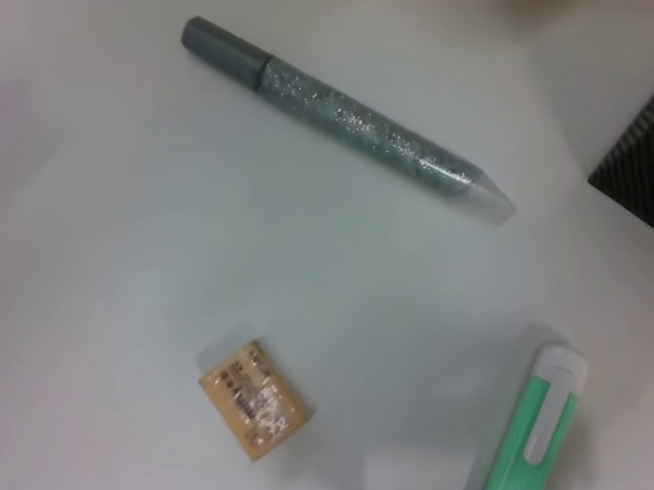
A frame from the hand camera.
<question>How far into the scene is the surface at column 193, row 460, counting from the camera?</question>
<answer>0.204 meters</answer>
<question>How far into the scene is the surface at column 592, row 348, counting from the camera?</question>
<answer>0.203 meters</answer>
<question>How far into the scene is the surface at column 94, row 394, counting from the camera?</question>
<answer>0.210 meters</answer>
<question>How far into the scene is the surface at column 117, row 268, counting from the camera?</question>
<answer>0.216 meters</answer>
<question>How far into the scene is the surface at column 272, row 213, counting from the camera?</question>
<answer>0.217 meters</answer>
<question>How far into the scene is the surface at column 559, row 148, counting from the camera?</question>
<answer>0.215 meters</answer>
